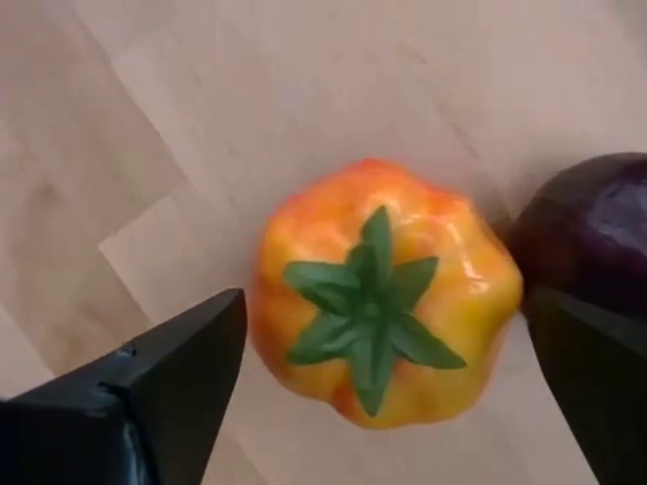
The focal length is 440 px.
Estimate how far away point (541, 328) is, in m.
0.099
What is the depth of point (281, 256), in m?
0.116
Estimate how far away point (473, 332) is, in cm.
10.7
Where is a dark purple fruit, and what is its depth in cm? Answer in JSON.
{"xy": [640, 249], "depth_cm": 11.4}
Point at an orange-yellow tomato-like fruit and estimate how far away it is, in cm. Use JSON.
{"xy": [375, 309], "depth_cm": 11.0}
